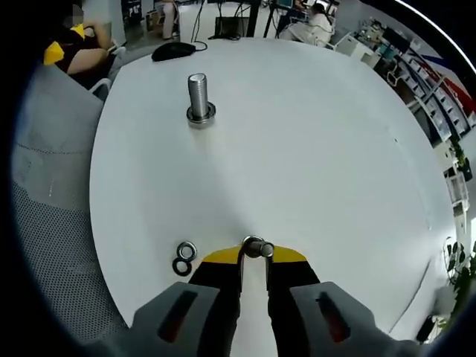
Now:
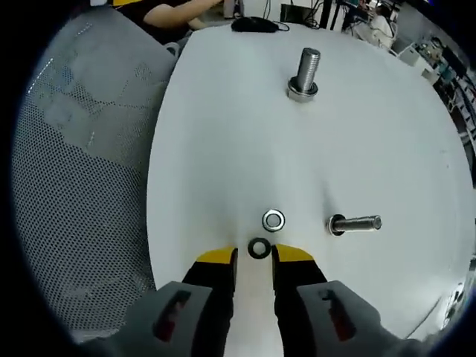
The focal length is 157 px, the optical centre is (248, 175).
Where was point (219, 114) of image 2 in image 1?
[130, 159]
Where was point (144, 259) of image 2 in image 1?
[107, 297]
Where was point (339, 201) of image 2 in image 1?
[248, 222]
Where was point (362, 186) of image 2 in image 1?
[275, 200]
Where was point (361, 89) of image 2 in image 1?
[275, 94]
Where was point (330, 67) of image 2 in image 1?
[242, 79]
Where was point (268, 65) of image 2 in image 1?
[176, 95]
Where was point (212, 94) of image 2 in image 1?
[126, 139]
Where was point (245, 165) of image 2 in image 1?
[153, 205]
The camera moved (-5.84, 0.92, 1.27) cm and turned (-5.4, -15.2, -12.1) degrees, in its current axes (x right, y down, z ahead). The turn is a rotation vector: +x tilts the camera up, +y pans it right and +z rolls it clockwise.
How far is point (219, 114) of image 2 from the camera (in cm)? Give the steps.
Same point in image 1: (130, 159)
Lens distortion: too large to triangulate
Estimated depth ≈ 17.0 cm
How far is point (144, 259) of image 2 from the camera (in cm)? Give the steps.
Same point in image 1: (107, 297)
Lens distortion: too large to triangulate
Estimated depth ≈ 13.1 cm
